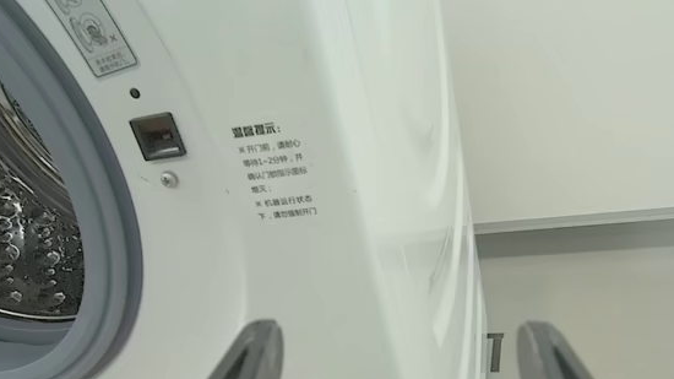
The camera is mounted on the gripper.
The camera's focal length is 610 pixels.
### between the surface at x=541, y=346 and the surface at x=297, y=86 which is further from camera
surface at x=297, y=86

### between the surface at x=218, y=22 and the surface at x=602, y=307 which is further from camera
surface at x=602, y=307

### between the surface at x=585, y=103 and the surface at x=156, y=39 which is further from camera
surface at x=585, y=103

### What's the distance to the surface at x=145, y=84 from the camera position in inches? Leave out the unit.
11.1

